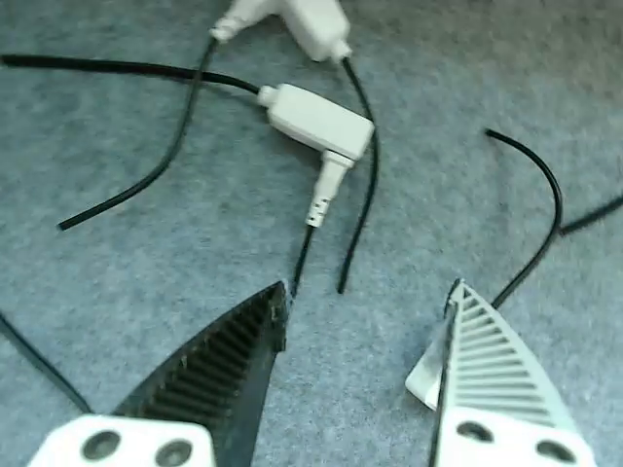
Along the viewing direction, how far away is the white angled plug at <317, 122>?

roughly 21.3 cm

Could you check if the spot at <373, 308> is closer to the camera than 40 cm? Answer yes or no.

yes

What's the spatial distance between the spot at <373, 308> and the white angled plug at <317, 122>?

roughly 10.4 cm

what is distance of the spot at <467, 58> to the camera

roughly 24.6 cm

Is the spot at <466, 330> nearer to the point the photo was taken from than the spot at <342, 268>? Answer yes or no.

yes

Could you estimate how far the spot at <507, 65> is from the camera?

roughly 24.8 cm

Can you tell how far the spot at <203, 128> is from the camera?

roughly 23.1 cm

What distance is the spot at <170, 316> from the camera at?

roughly 22.9 cm

